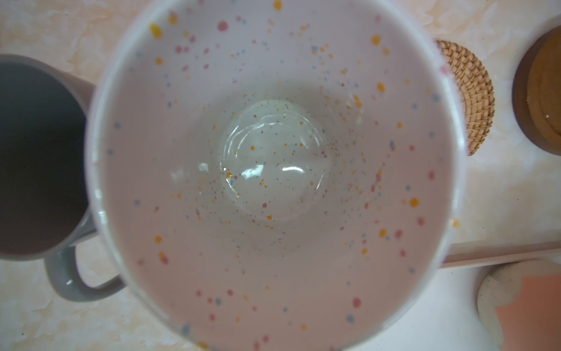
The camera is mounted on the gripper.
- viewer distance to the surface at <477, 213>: 18 cm
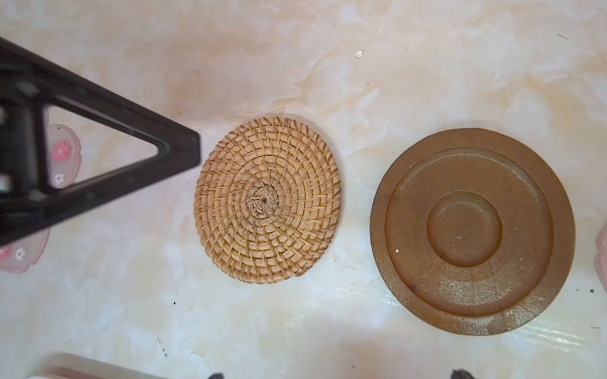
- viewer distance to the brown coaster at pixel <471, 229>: 18 cm
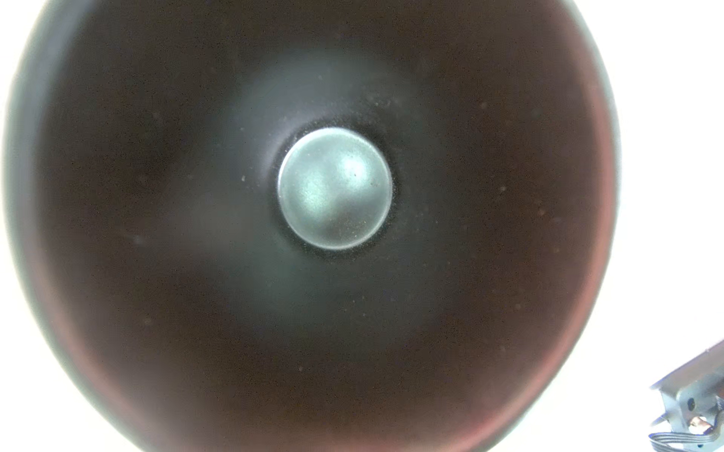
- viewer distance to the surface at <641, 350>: 18 cm
